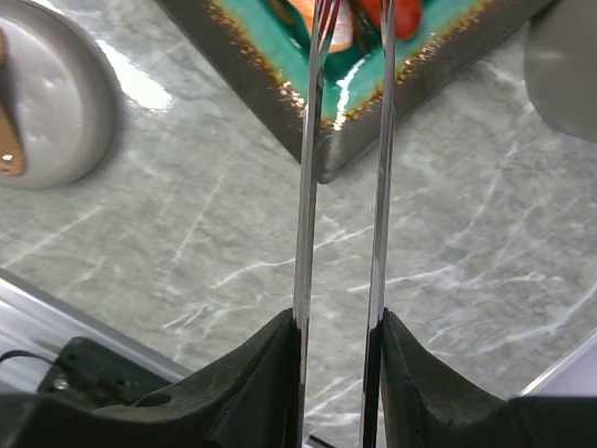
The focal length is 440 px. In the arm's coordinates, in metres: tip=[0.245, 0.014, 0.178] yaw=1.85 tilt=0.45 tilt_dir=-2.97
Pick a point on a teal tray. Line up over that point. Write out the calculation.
Teal tray: at (259, 52)
Where the gripper would land: (335, 189)
Gap right in the picture ≈ -0.042 m
Gap up in the picture ≈ 0.086 m
Picture right, in the arm's axes = (cos(yaw), sin(yaw)) = (cos(1.85), sin(1.85)) = (-0.276, 0.961)
Picture up, in the arm's axes = (-sin(yaw), cos(yaw)) = (-0.961, -0.276)
Move = gap right · picture right + gap up · picture up = -0.042 · (-0.276, 0.961) + 0.086 · (-0.961, -0.276) = (-0.071, -0.064) m
Target = tip + move = (0.245, 0.014) + (-0.071, -0.064) = (0.174, -0.050) m
Length of the move = √((-0.071)² + (-0.064)²) = 0.096 m
Already lined up (within 0.02 m)? 0.096 ≥ 0.02, so no
